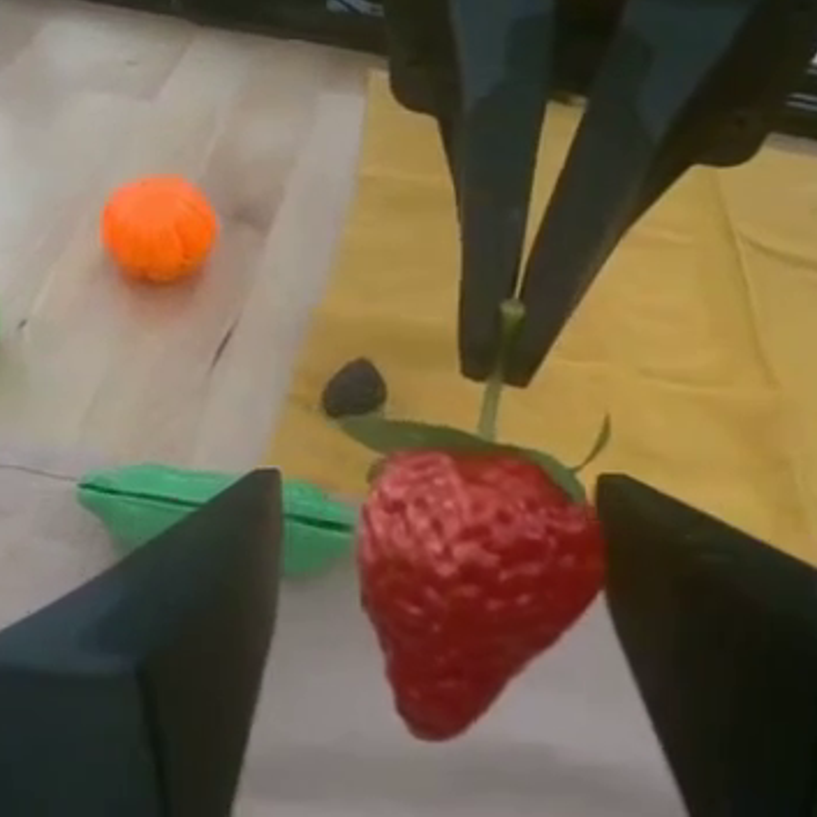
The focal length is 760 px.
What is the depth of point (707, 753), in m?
0.075
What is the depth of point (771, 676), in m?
0.065
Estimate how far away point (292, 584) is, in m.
0.268
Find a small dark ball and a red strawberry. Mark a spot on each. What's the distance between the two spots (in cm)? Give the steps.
Small dark ball: at (357, 383), depth ≈ 31.2 cm
Red strawberry: at (475, 586), depth ≈ 8.5 cm
Offset across the image ≈ 3.0 cm
Depth offset = 31.2 - 8.5 = 22.7 cm
Total distance = sqrt(offset across the image^2 + depth offset^2) = sqrt(3.0^2 + 22.7^2) = 22.9 cm
